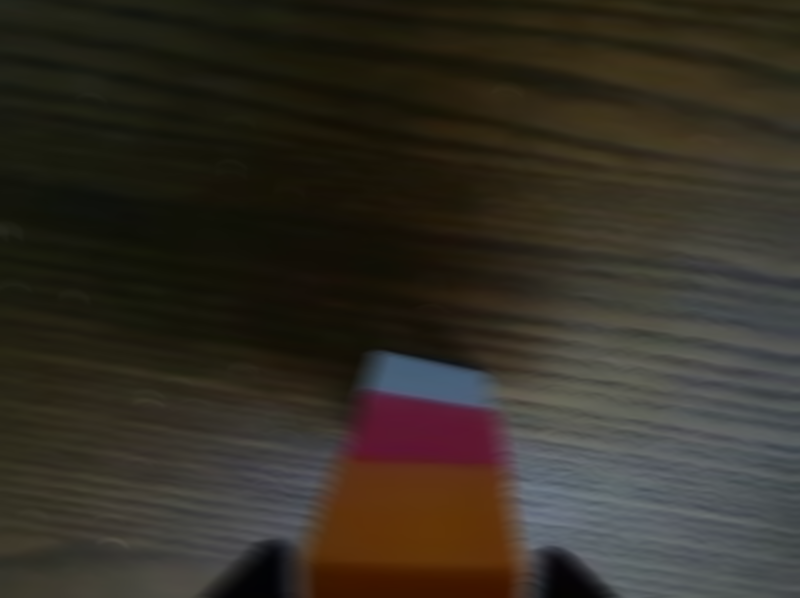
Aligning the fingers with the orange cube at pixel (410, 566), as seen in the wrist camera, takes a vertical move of 2 centimeters up.
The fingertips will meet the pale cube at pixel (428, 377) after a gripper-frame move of 0 centimeters right, 1 centimeter up and 5 centimeters forward.
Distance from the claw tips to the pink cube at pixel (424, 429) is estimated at 3 centimeters.
